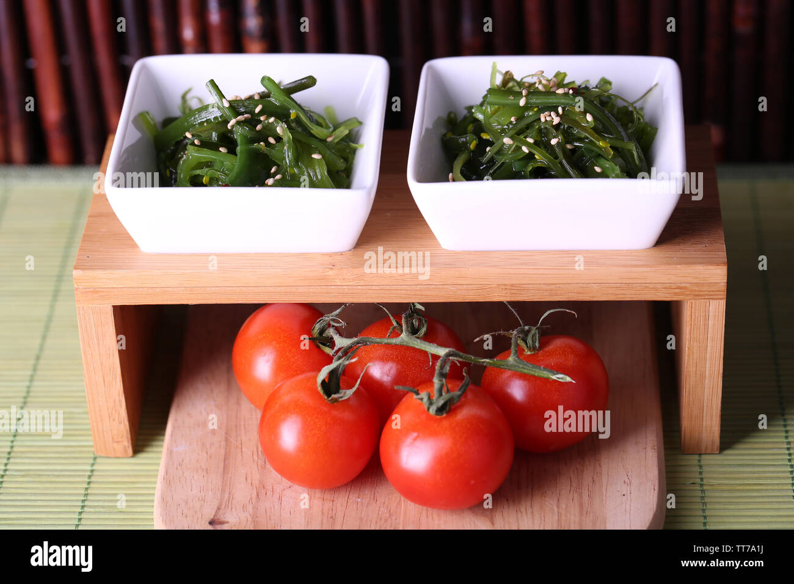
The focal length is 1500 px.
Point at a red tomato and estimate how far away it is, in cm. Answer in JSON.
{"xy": [447, 449], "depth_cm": 65.6}
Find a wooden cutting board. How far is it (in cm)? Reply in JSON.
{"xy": [368, 501], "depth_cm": 69.6}
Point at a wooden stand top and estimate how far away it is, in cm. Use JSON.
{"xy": [450, 274], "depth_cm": 68.4}
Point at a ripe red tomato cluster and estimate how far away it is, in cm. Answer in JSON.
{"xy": [397, 415], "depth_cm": 67.3}
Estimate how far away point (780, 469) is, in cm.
72.9
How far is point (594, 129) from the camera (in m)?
0.701
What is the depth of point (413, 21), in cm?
92.3
